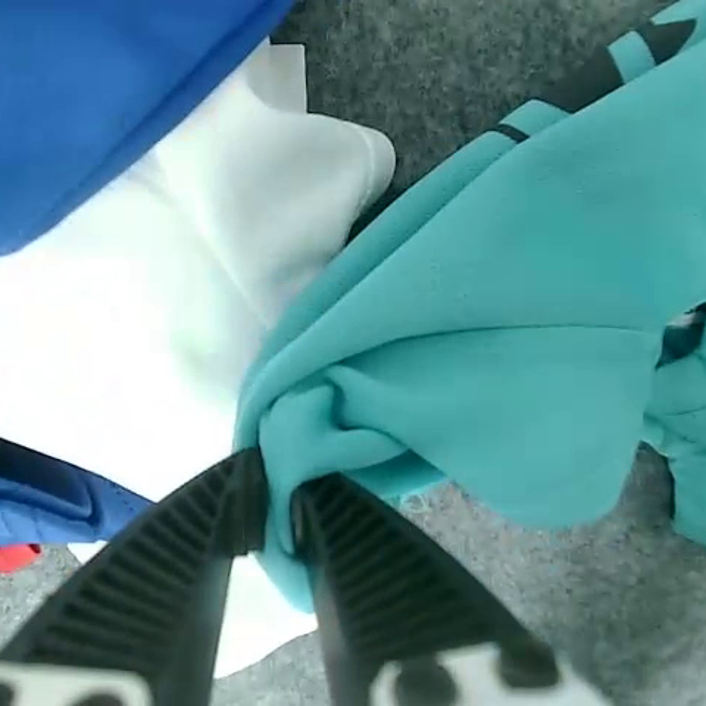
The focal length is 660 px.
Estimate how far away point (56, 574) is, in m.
0.249
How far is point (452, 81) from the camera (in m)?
0.197
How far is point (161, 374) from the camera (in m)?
0.132
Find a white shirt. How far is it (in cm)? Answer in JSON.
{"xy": [138, 339], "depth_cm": 12.9}
